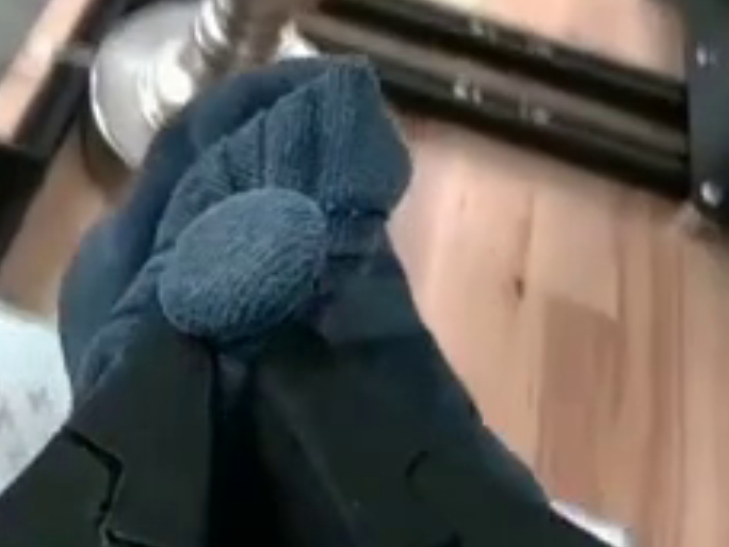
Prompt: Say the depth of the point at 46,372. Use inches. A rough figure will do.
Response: 11 in

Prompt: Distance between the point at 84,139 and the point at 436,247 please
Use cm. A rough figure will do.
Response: 18 cm

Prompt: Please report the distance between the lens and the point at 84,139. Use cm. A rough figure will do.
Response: 48 cm

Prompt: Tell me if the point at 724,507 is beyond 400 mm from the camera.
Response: Yes

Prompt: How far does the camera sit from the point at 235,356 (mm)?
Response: 93 mm

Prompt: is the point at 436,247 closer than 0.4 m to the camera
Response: No

